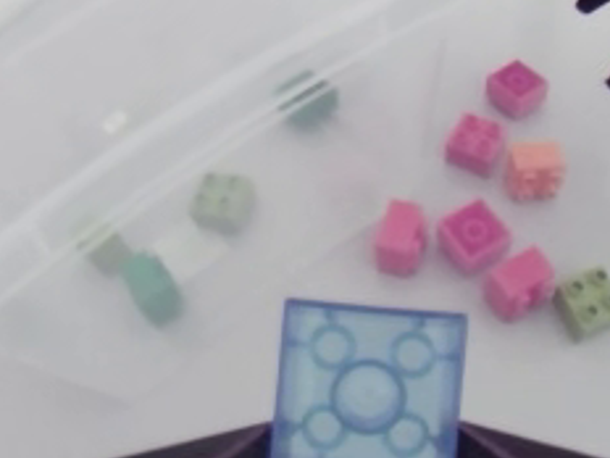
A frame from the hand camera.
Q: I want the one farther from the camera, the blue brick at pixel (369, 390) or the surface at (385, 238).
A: The surface at (385, 238) is the farther one.
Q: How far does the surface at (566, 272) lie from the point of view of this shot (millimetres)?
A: The camera is 324 mm from the surface at (566, 272).
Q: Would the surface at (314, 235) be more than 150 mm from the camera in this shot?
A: yes
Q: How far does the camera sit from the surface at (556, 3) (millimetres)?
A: Close to 455 mm.
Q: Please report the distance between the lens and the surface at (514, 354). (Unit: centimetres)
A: Approximately 30.5 cm.
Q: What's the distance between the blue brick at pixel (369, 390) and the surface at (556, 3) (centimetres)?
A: approx 46.5 cm
